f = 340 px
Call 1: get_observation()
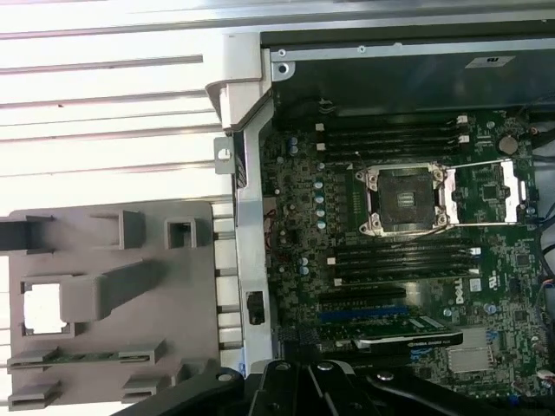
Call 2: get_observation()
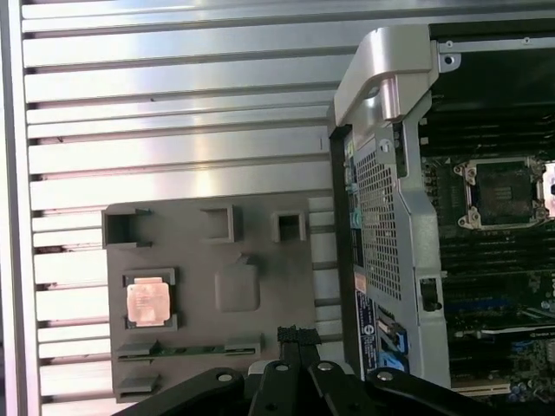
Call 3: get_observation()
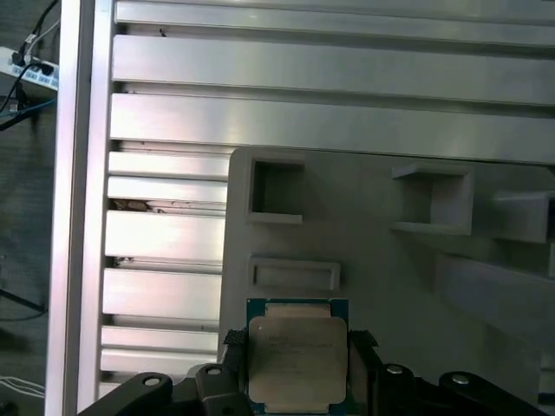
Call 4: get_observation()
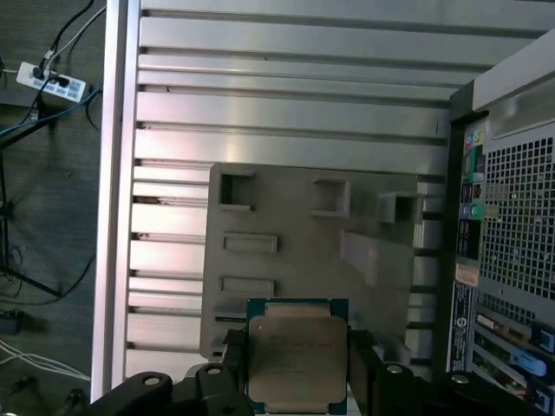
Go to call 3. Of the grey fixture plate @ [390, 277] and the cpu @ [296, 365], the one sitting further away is the grey fixture plate.
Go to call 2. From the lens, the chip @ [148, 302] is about 345 millimetres away.
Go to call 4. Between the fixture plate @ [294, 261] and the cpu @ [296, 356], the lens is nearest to the cpu.
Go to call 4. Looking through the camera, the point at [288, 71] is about 360 millimetres away.
